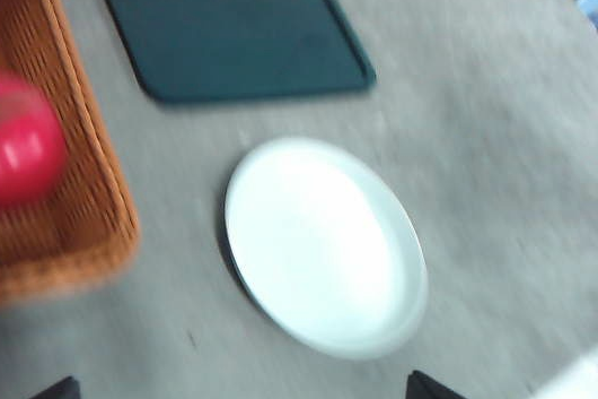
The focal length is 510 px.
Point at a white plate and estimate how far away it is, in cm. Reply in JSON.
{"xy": [325, 246], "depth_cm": 43.1}
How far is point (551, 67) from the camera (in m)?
0.761
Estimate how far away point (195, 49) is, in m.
0.461
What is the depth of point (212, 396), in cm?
34.3
